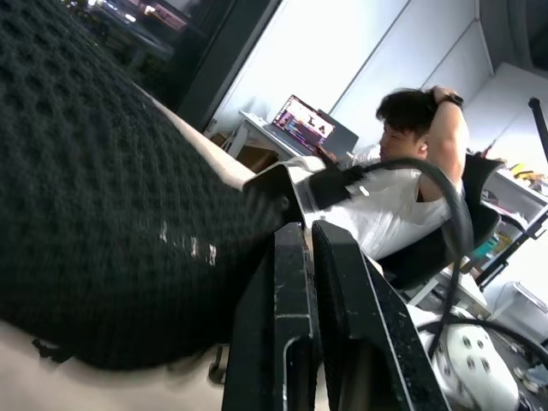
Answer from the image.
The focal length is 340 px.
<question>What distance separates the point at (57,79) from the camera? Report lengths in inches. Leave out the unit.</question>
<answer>2.5</answer>
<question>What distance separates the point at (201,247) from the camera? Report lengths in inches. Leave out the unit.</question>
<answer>3.1</answer>
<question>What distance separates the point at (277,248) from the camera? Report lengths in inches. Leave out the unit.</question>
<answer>2.9</answer>
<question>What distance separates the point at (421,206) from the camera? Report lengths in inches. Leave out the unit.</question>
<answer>36.5</answer>
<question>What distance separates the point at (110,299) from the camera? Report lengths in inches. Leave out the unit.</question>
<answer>2.6</answer>
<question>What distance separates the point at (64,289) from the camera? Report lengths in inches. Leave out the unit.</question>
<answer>2.5</answer>
